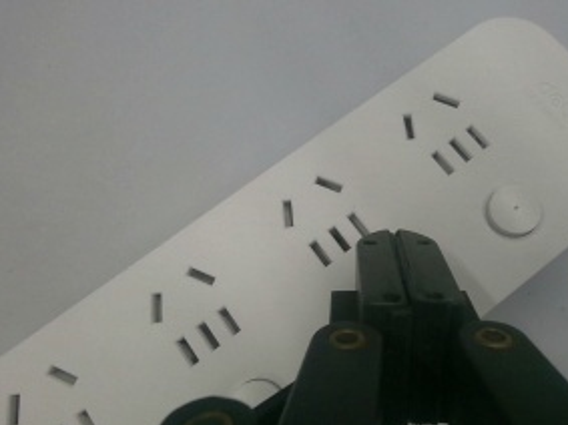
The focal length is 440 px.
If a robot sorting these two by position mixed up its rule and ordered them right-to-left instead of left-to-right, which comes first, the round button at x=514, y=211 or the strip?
the round button
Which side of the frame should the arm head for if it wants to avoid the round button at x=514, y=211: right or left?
left
